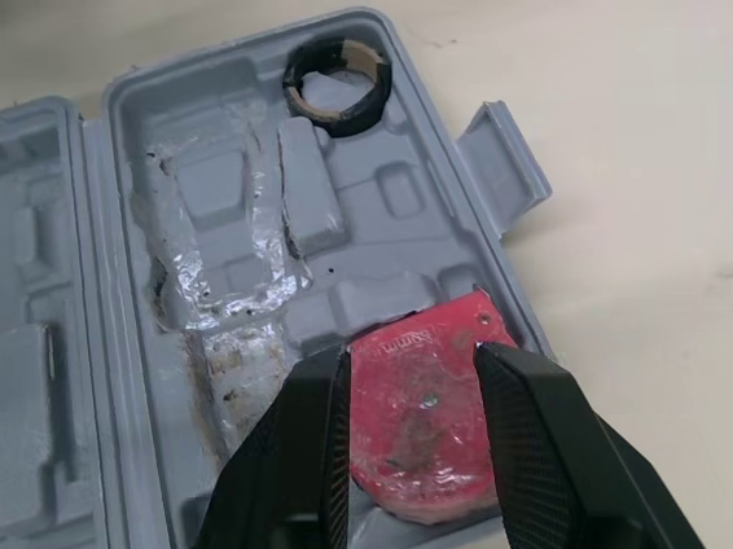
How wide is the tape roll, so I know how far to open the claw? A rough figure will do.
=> 44 mm
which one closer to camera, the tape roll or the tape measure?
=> The tape measure
